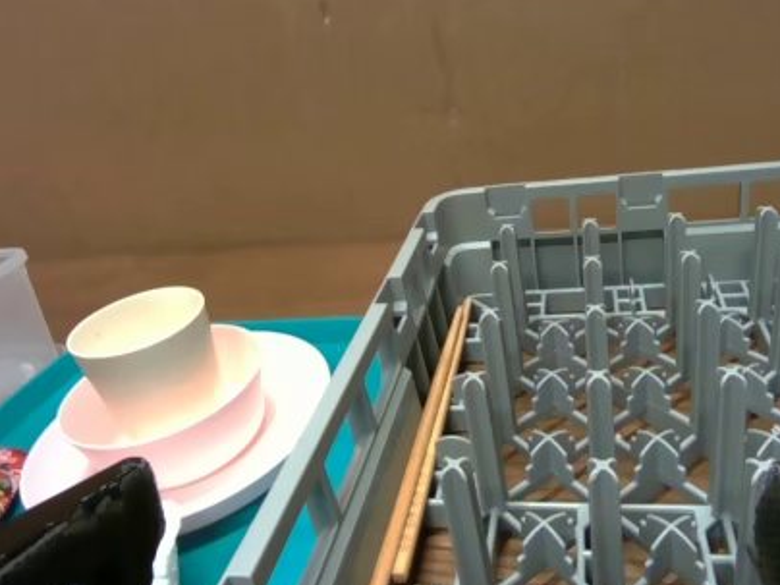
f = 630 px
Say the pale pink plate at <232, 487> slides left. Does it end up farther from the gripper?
yes

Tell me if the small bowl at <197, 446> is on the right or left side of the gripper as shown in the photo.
left

